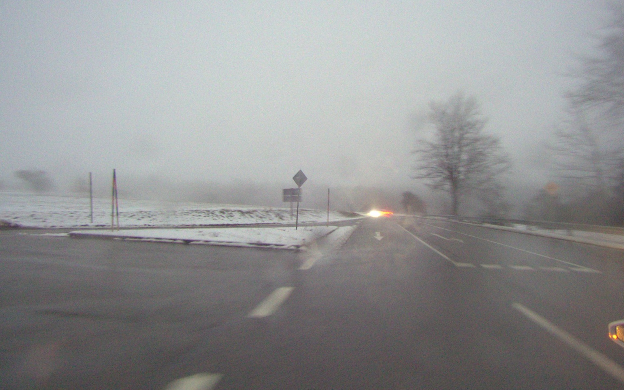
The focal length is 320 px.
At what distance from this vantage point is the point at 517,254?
9.31 meters

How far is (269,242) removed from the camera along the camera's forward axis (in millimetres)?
10319

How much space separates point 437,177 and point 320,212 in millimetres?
16518

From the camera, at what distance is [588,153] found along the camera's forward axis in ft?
63.3

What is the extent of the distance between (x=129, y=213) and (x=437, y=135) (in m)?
32.9

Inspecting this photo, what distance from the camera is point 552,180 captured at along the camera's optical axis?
17650mm

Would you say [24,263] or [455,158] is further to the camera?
[455,158]

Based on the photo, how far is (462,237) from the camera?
47.1 ft

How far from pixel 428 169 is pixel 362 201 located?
67.5 ft

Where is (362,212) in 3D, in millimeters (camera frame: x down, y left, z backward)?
(2687, -9017, -60521)

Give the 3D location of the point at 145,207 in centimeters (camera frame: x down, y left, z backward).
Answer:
(80, 1434, -2719)

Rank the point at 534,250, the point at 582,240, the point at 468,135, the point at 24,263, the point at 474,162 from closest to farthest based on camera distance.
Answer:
1. the point at 24,263
2. the point at 534,250
3. the point at 582,240
4. the point at 474,162
5. the point at 468,135

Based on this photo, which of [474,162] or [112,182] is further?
[474,162]

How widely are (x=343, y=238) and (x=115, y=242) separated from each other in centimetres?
824

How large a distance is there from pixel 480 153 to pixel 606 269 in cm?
3140

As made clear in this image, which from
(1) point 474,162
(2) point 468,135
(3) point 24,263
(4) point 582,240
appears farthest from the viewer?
(2) point 468,135

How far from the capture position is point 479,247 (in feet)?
36.2

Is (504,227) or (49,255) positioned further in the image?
(504,227)

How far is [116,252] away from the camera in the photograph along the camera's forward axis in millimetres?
8643

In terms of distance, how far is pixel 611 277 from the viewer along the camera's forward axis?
6.54 meters

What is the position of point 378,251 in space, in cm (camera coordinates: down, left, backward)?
(160, -197, -984)

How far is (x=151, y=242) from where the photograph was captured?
1104 centimetres

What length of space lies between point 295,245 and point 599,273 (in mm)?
7587
